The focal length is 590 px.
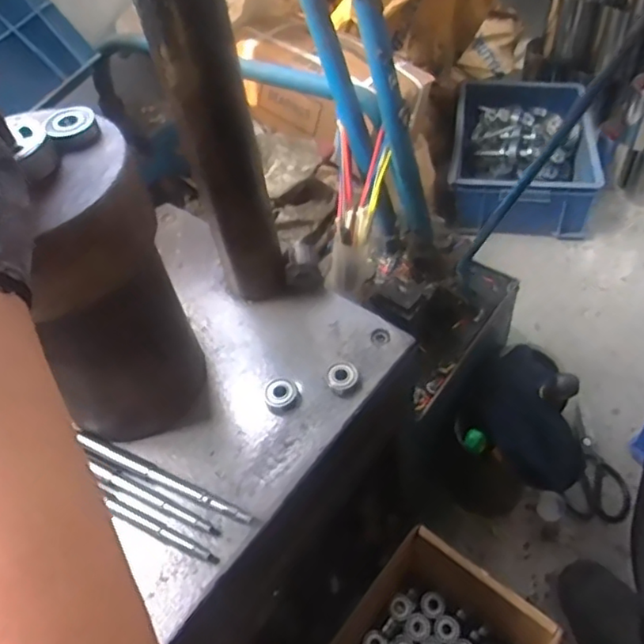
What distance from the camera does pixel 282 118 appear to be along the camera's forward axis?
1.120 meters

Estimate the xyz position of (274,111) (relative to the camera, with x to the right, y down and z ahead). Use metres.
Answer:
(-0.090, -0.406, 1.113)

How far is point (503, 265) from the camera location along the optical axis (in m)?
1.165

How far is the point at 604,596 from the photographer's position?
78.5 centimetres

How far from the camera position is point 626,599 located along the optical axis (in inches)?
30.57

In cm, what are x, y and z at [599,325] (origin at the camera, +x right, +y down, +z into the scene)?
(52.1, 0.5, 109.3)

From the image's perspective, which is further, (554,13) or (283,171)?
(554,13)

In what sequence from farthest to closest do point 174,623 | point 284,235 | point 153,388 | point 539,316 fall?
1. point 539,316
2. point 284,235
3. point 153,388
4. point 174,623

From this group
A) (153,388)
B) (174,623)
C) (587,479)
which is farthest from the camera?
(587,479)

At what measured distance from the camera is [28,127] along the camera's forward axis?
393mm

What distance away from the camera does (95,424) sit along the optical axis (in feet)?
1.762

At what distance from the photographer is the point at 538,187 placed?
3.828ft

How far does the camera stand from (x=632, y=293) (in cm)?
112.4

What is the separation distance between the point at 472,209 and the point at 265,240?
727 mm

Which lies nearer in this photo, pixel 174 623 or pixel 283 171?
pixel 174 623

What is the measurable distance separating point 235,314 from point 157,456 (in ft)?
0.540

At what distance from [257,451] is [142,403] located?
107 millimetres

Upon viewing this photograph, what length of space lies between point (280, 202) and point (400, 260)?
0.634 feet

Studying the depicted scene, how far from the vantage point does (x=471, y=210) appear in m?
1.214

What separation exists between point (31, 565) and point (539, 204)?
117.4 centimetres

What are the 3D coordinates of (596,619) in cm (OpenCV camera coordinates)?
(35.5, 38.1, 78.0)

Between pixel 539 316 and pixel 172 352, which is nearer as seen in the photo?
pixel 172 352

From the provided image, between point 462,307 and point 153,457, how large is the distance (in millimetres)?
412
